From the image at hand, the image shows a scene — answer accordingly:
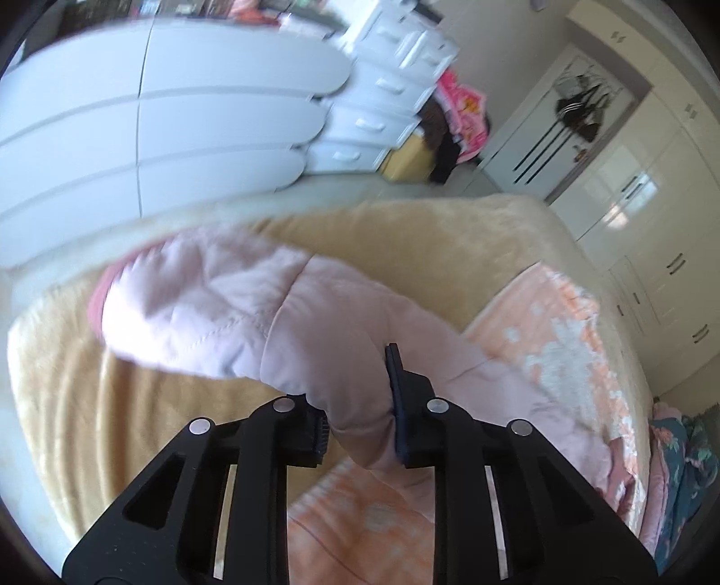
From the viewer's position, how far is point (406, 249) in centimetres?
33.0

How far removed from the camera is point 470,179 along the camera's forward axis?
2.341 meters

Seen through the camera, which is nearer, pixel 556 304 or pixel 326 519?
pixel 326 519

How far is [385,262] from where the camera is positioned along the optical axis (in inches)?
11.81

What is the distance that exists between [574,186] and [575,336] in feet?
7.053

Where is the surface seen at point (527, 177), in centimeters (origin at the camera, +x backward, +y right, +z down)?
(-245.5, 182.4, -119.1)

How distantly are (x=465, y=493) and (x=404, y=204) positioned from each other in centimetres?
40.1

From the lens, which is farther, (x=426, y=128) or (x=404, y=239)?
(x=426, y=128)

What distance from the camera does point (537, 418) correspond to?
0.715 ft

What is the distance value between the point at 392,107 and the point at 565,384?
114.1cm

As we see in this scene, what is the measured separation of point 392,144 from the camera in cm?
120.3

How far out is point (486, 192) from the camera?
2.404 metres

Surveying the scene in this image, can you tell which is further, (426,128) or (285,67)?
(426,128)

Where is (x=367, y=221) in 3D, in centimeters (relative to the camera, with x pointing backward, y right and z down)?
(-33.5, 0.9, -8.1)

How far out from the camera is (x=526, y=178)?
246.3 centimetres

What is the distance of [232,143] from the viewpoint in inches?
26.91

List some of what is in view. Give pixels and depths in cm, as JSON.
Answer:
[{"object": "bed", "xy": [428, 243], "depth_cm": 36.1}]

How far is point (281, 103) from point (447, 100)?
0.918 metres
